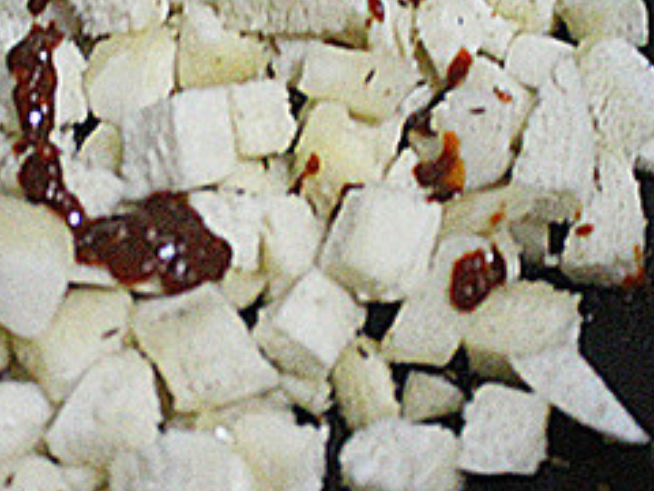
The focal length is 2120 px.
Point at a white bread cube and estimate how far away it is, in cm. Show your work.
Position in the image: (557, 148)
Edges: (551, 219), (565, 64)
Apparent span = √((565 - 551)² + (219 - 64)²) = 156 px
Actual span ≈ 3.1 cm
Depth = focal length × actual span / apparent span = 2120 × 3.1 / 156 = 42.1 cm
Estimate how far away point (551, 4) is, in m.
0.456
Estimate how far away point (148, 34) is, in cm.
44.4
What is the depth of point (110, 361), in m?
0.406
